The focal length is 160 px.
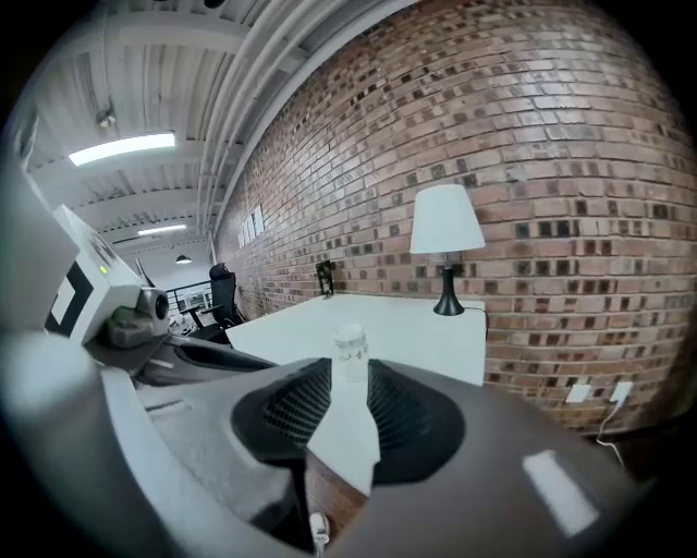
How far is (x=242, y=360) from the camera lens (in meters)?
0.101

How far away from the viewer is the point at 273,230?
4.595 feet

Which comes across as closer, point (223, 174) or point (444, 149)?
point (444, 149)

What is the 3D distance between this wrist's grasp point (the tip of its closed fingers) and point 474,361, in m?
0.300

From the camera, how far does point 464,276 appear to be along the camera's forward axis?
516 mm

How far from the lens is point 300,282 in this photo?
4.118ft

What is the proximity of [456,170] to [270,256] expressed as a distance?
1.606 m

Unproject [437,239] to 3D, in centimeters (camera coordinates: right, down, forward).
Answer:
(22.2, -9.5, 37.9)

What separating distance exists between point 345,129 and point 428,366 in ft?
3.456

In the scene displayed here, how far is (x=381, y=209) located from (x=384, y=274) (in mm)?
286

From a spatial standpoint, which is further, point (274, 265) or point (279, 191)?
point (274, 265)

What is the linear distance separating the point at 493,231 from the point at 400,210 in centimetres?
35.3

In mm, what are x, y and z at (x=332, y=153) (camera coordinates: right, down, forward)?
(-89, -688, 785)

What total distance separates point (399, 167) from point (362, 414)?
30.54 inches

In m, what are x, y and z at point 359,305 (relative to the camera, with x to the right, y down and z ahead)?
(0.047, 0.121, 0.689)

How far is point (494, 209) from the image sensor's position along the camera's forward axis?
40.4 cm

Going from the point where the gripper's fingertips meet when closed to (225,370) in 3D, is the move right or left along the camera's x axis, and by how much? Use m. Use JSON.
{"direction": "left", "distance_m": 0.068}

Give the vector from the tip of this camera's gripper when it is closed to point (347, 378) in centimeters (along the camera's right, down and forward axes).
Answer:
(0.5, 13.2, 16.6)

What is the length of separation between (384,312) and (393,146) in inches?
26.59

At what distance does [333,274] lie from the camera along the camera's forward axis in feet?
3.176

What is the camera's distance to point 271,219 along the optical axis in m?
1.397

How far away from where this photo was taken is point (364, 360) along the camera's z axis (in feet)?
0.877

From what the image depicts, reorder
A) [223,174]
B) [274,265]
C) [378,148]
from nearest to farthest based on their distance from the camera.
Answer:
[378,148] → [274,265] → [223,174]

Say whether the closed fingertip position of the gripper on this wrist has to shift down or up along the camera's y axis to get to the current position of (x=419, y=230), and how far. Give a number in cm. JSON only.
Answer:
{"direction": "up", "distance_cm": 18.2}

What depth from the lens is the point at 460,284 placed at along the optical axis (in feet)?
1.745

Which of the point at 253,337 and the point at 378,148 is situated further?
the point at 378,148

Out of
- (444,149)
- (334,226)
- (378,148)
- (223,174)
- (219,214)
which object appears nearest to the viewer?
(444,149)
